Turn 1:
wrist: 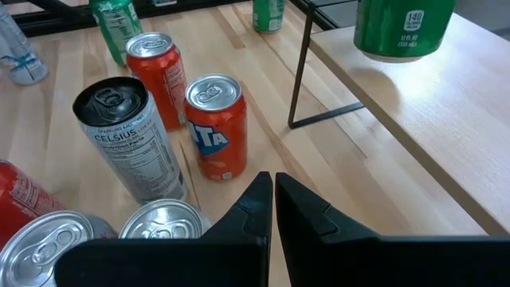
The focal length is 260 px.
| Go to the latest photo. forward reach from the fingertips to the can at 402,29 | 4.6 in |
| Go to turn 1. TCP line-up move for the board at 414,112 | right 4.6 in and up 0.2 in |
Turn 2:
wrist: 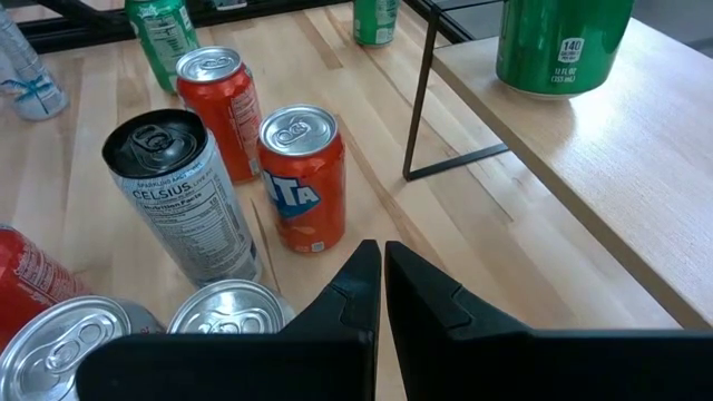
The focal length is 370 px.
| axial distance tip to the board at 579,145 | 4.5 in |
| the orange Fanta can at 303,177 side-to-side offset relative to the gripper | left 1.8 in |
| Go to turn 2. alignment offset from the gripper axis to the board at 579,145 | right 4.8 in and up 0.4 in |
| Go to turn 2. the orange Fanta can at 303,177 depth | 9.7 in |
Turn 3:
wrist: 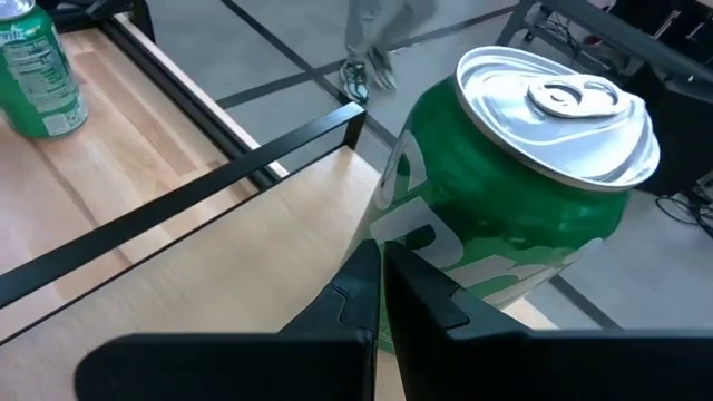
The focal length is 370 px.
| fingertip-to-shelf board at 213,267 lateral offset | left 3.1 in |
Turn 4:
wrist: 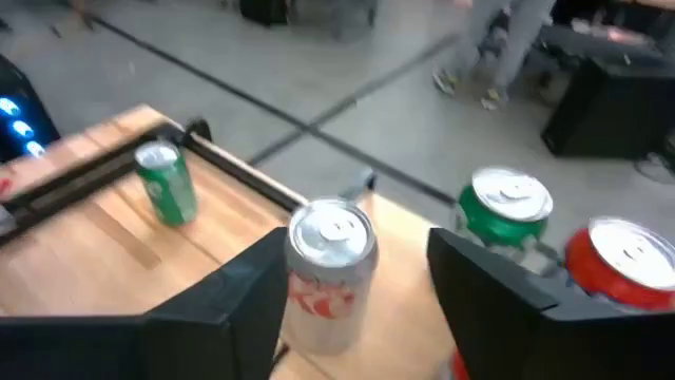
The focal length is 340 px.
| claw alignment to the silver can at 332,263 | left 0.5 in and down 2.2 in |
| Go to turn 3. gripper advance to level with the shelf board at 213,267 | 2.1 in |
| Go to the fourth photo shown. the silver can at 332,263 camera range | 7.9 in |
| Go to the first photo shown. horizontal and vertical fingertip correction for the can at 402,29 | right 4.0 in and up 2.6 in |
